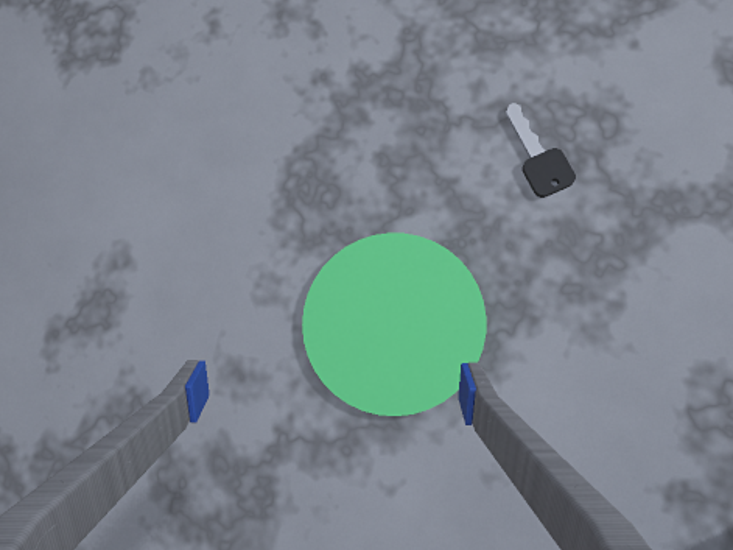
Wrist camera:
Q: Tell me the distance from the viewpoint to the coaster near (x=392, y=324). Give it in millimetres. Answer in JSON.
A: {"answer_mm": 257}
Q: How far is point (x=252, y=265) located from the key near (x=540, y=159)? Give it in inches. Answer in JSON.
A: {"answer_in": 6}
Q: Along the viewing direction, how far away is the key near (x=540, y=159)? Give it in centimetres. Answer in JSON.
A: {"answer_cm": 27}
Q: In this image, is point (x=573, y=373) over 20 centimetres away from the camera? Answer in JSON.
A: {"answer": true}
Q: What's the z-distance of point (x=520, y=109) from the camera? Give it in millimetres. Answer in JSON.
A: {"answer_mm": 275}
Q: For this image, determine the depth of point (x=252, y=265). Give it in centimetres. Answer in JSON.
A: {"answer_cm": 28}
